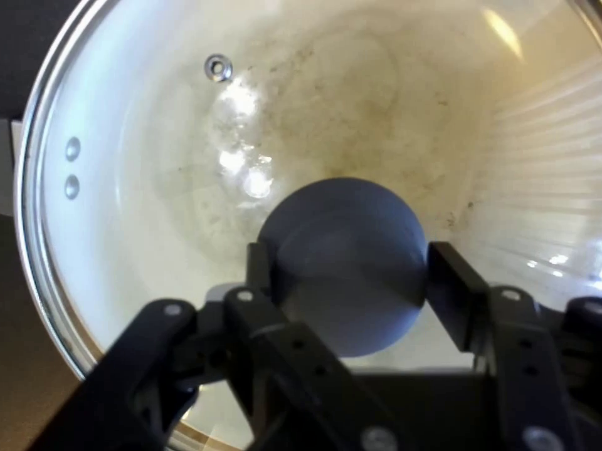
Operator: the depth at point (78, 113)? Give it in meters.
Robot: 0.183 m
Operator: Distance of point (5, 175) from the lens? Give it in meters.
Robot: 0.228 m
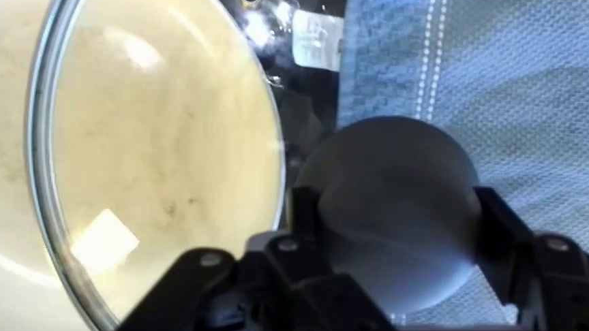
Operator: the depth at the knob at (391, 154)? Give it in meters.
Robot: 0.153 m
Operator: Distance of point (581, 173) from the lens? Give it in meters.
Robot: 0.362 m
